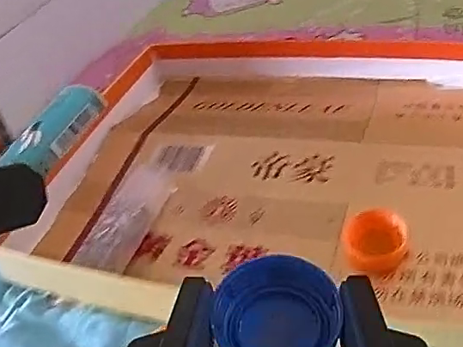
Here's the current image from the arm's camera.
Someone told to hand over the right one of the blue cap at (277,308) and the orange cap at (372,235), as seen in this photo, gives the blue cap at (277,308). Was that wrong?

yes

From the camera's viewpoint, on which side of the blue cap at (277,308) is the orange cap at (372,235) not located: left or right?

left

